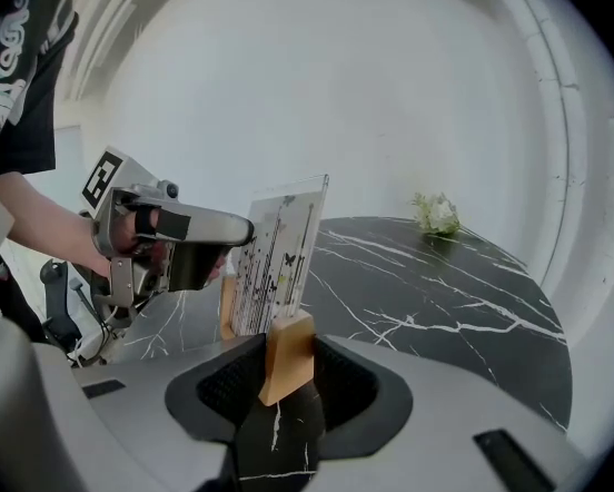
Q: Given 20 cm, is the upright panel at pixel (281,262) nearer the camera than that? Answer in JSON.
A: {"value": true}
Q: Checking: how far is the surface at (213,360) from my camera right now? Use cm. Answer in JSON.
A: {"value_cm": 6.3}
Q: please estimate depth for the surface at (293,373)
Use cm. Answer in JSON.
A: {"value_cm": 10.2}
Q: How far off is the surface at (297,130) from whoever took this picture? Use cm. Answer in JSON.
A: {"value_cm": 57.4}
